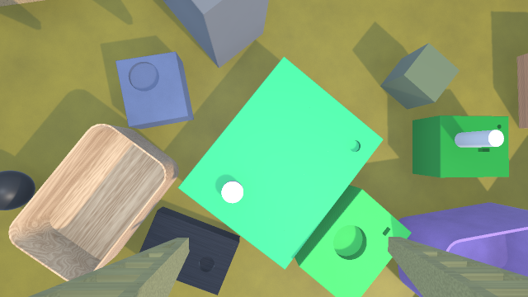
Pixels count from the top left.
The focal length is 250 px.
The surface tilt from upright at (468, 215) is 0 degrees.
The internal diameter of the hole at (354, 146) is 1.3 centimeters.
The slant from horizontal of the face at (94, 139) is 90 degrees.
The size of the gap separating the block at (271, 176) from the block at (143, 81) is 3.8 centimeters.
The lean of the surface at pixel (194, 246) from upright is 90 degrees.
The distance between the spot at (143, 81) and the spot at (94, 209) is 15.1 centimeters.
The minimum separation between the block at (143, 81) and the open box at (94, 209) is 0.6 centimeters.
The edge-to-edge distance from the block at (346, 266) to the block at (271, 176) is 0.6 centimeters.
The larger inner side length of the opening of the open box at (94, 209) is 13.4 centimeters.
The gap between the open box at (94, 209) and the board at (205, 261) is 0.7 centimeters.
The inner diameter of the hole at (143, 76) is 3.0 centimeters.
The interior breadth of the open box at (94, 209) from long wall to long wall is 8.2 centimeters.
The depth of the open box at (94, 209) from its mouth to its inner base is 4.5 centimeters.
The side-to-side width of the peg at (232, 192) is 2.2 centimeters.
